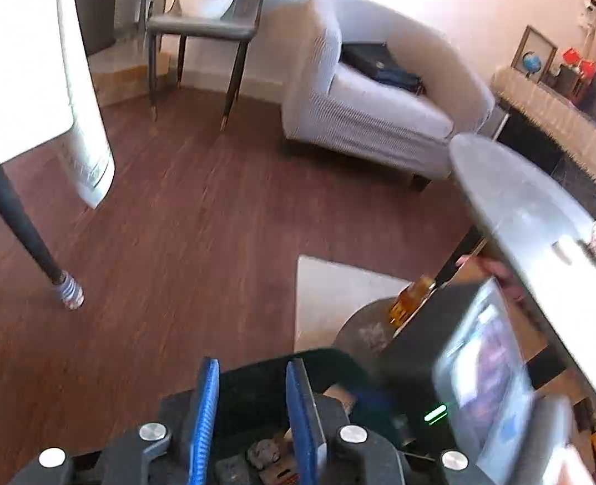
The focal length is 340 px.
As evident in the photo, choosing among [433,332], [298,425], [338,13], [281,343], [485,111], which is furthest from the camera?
[338,13]

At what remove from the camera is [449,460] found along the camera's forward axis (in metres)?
0.067

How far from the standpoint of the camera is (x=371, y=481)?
59mm

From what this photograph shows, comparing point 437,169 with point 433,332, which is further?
point 437,169

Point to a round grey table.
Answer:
(589, 303)

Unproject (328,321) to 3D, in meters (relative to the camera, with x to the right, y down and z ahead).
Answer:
(0.074, 0.181, 0.779)

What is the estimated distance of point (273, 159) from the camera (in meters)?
1.241

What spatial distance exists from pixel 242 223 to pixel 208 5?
887 millimetres

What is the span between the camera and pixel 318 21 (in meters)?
0.886

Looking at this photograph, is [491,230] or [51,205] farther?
[51,205]

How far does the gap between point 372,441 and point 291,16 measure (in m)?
1.688

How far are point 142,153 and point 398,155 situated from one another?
2.971 ft

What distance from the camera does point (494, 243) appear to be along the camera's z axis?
0.232m

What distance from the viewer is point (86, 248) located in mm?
727

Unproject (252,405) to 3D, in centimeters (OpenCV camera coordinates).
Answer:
(-6.2, 23.5, 45.1)

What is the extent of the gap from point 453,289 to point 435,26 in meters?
1.739

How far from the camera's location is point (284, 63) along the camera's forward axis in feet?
4.978

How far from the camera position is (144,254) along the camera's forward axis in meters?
0.769
